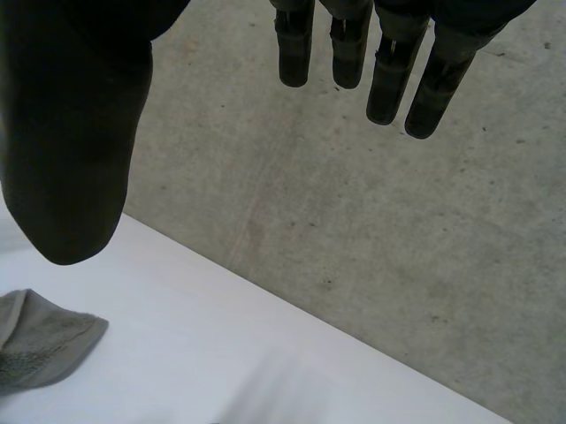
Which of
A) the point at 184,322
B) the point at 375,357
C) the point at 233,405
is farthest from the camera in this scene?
the point at 375,357

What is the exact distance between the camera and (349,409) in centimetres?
47.4

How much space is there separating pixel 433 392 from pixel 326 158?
1.499 feet

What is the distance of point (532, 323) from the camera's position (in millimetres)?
586

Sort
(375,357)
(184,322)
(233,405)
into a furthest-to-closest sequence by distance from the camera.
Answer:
(375,357) > (184,322) > (233,405)

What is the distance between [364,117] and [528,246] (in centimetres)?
35.4

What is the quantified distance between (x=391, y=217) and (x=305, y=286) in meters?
0.22

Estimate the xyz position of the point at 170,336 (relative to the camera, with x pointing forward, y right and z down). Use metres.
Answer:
(0.476, -0.150, 0.176)

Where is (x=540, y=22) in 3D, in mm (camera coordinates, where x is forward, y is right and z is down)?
(552, 417, -298)

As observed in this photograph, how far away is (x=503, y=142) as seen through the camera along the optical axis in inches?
22.80

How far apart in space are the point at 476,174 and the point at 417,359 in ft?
1.17

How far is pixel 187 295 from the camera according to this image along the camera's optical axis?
590 mm

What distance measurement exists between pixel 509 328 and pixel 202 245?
609mm

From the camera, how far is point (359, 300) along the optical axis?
2.212ft

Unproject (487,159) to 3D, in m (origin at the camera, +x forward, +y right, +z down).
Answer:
(0.589, 0.354, -0.085)

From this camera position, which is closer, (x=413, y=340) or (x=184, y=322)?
(x=184, y=322)

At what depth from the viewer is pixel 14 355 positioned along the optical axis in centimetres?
34.5

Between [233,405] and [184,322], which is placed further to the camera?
[184,322]

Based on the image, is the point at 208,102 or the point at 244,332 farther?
the point at 208,102

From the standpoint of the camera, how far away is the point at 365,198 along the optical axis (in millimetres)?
656

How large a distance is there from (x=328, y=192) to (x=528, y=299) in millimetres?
387

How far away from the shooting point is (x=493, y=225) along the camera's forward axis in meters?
0.59

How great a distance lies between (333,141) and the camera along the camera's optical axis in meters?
0.67
